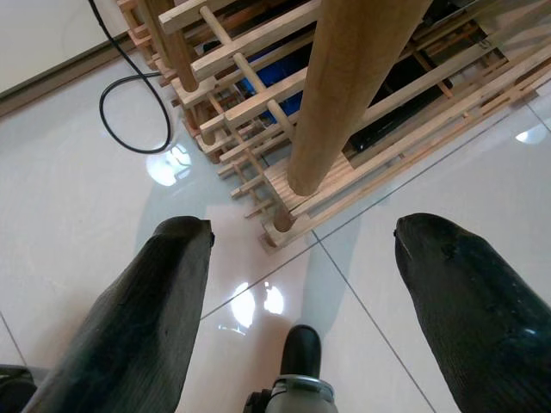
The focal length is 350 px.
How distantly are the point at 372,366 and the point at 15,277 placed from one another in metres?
0.711

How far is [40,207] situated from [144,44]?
1.276 ft

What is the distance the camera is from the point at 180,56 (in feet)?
1.176

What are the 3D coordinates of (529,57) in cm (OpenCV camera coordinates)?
(21.7, -12.9, 28.9)

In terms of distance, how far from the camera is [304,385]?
31.6 cm

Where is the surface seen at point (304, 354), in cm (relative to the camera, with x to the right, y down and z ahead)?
(5.6, 26.9, 63.3)

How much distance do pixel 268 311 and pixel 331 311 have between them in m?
0.123

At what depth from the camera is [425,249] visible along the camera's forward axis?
82 millimetres

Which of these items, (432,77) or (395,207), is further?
(395,207)

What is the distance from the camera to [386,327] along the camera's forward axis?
2.186 ft

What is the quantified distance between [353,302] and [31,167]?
2.350 feet

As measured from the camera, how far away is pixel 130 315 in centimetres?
5.9

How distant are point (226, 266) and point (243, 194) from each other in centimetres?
15.1

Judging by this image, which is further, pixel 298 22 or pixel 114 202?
pixel 114 202

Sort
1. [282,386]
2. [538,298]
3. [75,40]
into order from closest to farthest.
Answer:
[538,298], [282,386], [75,40]

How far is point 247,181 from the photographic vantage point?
64.4cm

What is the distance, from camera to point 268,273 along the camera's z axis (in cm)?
68.6

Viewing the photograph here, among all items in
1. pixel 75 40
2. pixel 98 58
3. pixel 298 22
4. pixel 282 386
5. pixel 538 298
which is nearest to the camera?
pixel 538 298

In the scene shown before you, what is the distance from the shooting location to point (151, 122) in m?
0.737

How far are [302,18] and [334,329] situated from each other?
57.5 centimetres

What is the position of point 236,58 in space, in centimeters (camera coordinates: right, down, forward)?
(-2.6, -10.1, 23.2)

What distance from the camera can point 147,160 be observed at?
0.724 m

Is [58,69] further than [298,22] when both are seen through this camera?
Yes
